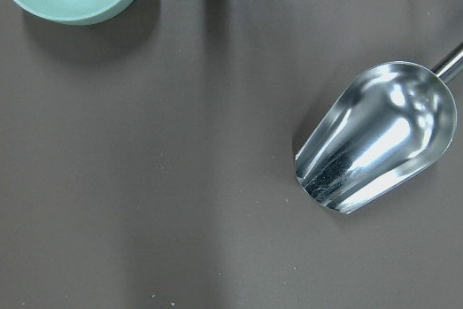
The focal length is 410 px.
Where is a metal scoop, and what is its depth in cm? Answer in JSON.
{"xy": [389, 126], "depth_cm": 36.5}
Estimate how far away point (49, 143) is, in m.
0.391
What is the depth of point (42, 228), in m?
0.385
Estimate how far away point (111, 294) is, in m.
0.380
